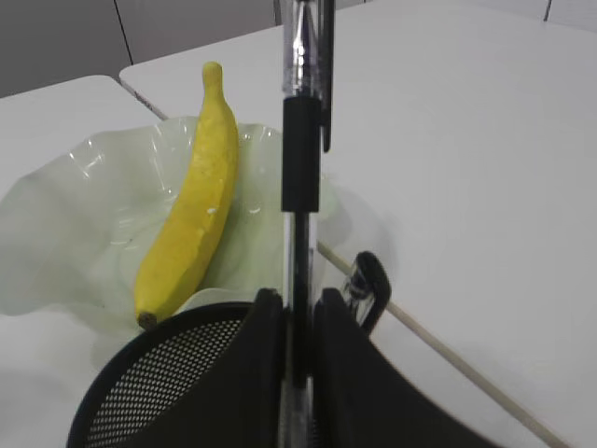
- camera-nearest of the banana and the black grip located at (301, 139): The black grip.
